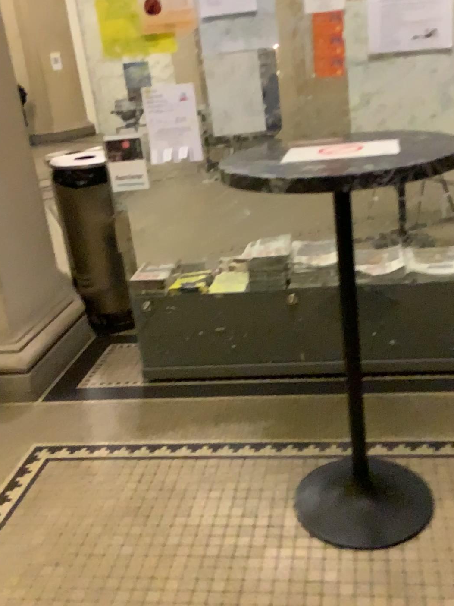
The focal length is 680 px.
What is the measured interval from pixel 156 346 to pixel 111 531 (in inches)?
40.3

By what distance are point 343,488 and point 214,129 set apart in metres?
1.43

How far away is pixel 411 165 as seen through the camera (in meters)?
1.60

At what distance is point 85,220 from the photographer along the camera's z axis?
11.7 feet

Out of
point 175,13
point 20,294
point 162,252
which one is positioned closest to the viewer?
point 175,13

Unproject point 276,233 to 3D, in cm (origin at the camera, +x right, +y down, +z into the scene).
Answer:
(20, -29, 282)

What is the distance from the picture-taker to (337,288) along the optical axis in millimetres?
2280

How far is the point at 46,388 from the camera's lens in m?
3.16

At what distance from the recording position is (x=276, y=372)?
3010mm

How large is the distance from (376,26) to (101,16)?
3.45ft

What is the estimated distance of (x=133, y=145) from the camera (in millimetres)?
2740

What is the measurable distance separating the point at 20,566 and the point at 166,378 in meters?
1.15

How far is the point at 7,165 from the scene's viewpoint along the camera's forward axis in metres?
3.14

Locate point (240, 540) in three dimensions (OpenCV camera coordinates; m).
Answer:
(0.04, 0.71, 2.08)

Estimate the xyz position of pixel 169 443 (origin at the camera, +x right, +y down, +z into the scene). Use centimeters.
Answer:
(-22, 53, 263)

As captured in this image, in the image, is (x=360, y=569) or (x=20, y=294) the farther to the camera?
(x=20, y=294)

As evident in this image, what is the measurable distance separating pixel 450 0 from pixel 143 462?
6.53ft

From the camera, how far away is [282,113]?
2.62m

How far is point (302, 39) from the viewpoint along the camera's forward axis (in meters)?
2.48

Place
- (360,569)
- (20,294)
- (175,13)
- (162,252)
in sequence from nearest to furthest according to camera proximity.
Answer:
(360,569), (175,13), (162,252), (20,294)

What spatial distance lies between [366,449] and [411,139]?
1136 mm

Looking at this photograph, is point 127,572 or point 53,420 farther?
point 53,420

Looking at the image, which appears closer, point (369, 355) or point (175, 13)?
point (175, 13)
